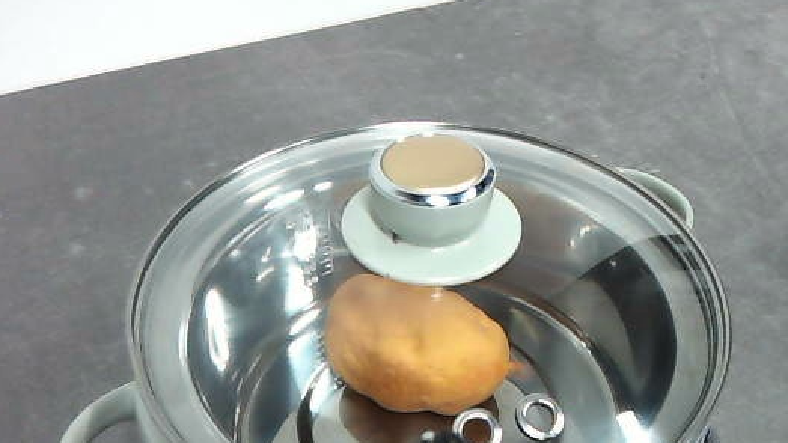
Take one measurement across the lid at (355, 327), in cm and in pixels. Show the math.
True size ≈ 23.1 cm
Opposite edges: (132, 334), (726, 317)
Size in the image = sqrt((726 - 132)^2 + (334 - 317)^2) = 594 px
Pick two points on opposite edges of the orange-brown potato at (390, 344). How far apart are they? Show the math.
True size ≈ 9.0 cm
Opposite edges: (326, 332), (508, 367)
Size in the image = sqrt((508 - 326)^2 + (367 - 332)^2) = 185 px
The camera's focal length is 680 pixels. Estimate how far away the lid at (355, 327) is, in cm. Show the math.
Depth = focal length * true size / size in the image = 680 * 23.1 / 594 = 26.4 cm
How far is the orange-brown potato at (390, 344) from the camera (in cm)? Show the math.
Depth = focal length * true size / size in the image = 680 * 9.0 / 185 = 33.1 cm
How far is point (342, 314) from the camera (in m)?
0.333
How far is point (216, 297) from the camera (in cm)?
31.0
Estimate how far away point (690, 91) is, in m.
0.670
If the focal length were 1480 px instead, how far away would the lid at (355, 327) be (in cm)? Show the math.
Depth = focal length * true size / size in the image = 1480 * 23.1 / 594 = 57.6 cm
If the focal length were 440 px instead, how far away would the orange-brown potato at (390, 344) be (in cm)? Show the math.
Depth = focal length * true size / size in the image = 440 * 9.0 / 185 = 21.4 cm
